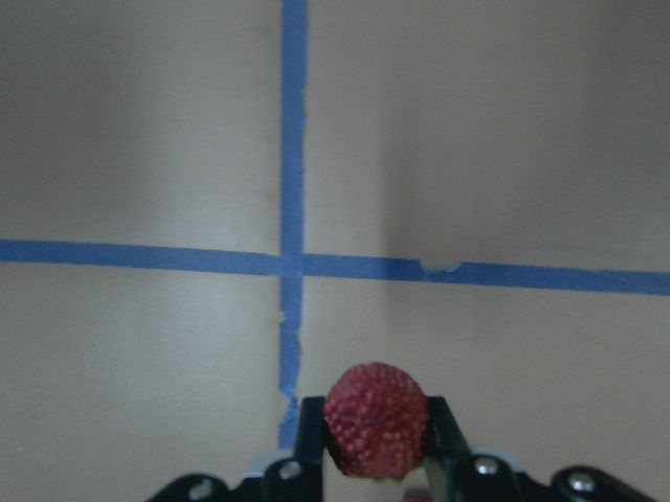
At what distance from the camera does the surface at (156, 463) appear?
approx. 23.3cm
Along the viewing direction, how far away is the surface at (171, 77)?
approx. 18.5cm
What distance is the surface at (401, 112) from the camera at?
approx. 18.5cm
Quick one: depth of the surface at (352, 396)?
approx. 12.8cm
What's the as-the-crow-flies distance from the surface at (352, 396) to the surface at (156, 463)?
approx. 15.3cm
